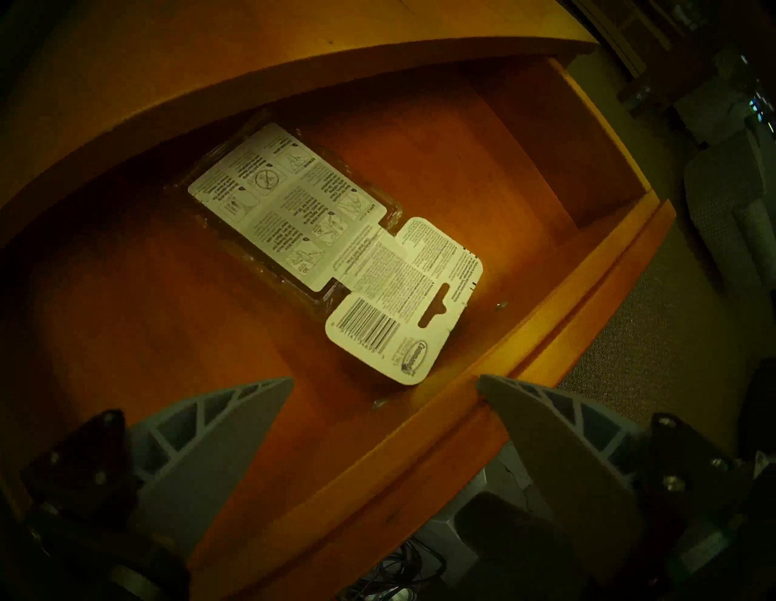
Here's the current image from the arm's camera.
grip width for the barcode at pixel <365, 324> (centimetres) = 2.7
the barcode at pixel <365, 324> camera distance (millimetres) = 155
